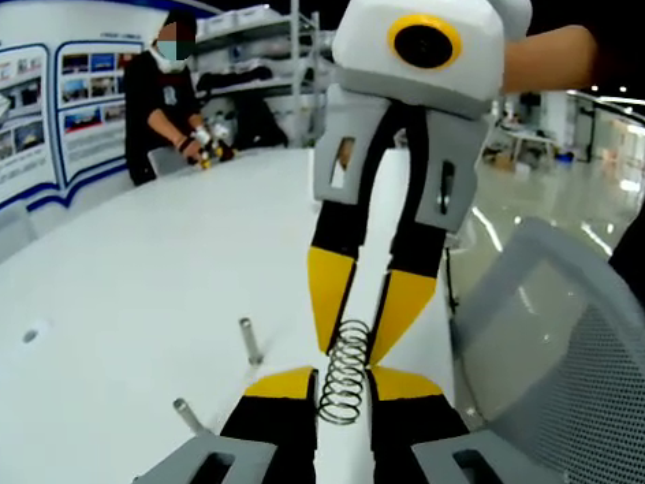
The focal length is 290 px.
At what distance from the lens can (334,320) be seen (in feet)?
0.410

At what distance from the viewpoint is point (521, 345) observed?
0.217 m

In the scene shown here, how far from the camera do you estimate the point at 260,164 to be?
129.0cm

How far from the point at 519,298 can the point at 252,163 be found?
4.216ft

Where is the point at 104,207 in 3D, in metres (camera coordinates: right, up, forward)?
(-0.834, 0.123, 0.870)

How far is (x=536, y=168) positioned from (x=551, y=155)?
0.419 m

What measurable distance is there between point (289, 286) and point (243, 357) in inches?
5.65

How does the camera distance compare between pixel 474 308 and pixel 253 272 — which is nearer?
pixel 474 308

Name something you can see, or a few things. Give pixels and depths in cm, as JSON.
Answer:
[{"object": "bare pin", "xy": [250, 342], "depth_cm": 27.4}]

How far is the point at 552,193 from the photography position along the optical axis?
109.57 inches

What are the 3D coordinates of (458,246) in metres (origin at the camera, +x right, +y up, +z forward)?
(0.533, -0.022, 1.050)

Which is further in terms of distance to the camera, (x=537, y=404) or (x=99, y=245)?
(x=99, y=245)

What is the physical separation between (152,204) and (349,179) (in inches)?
36.34

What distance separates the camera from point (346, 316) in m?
0.355

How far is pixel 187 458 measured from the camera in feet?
0.157

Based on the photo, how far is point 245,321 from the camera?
0.888ft

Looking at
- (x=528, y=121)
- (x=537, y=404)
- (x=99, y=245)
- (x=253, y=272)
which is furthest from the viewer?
(x=528, y=121)

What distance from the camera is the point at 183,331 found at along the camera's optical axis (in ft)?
1.086
